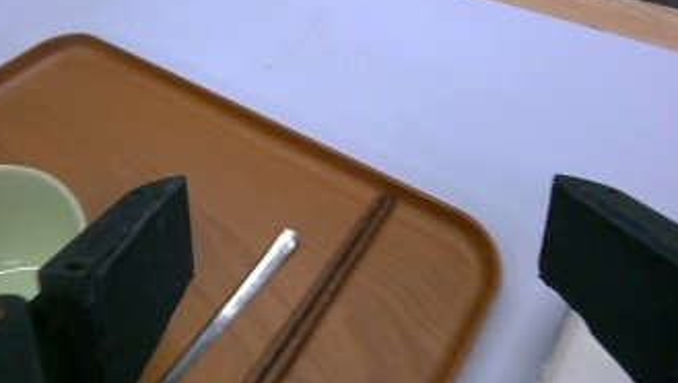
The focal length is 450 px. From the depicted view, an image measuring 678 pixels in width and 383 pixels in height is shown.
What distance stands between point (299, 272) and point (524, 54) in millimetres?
231

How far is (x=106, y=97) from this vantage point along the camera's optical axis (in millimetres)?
315

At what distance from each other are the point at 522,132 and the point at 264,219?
6.58 inches

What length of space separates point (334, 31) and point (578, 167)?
0.204 m

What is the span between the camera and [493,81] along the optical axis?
309 millimetres

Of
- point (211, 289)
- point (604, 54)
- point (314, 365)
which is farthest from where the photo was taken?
point (604, 54)

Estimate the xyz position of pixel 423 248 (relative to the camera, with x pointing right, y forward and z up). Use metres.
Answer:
(0.043, 0.231, -0.029)

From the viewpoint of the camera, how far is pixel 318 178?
26.2 cm

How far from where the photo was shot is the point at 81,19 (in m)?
0.384

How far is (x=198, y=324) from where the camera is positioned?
0.212 m

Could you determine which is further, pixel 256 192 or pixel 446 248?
pixel 256 192

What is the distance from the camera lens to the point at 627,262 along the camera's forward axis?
0.076 m

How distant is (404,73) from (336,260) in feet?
0.521

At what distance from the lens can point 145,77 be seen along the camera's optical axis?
32.3 centimetres

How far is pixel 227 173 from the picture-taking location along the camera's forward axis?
26.6 centimetres

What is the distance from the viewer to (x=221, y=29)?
14.27 inches

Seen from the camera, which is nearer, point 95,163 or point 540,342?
point 540,342

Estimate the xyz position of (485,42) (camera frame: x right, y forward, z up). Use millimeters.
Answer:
(110, 335, 113)

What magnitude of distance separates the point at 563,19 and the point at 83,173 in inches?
14.32

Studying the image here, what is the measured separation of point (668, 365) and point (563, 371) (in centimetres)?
14.2

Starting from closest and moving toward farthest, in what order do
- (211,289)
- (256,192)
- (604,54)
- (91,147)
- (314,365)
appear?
(314,365), (211,289), (256,192), (91,147), (604,54)

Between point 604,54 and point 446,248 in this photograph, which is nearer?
point 446,248

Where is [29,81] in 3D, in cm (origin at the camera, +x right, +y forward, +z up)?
(-23.9, 33.3, 8.5)
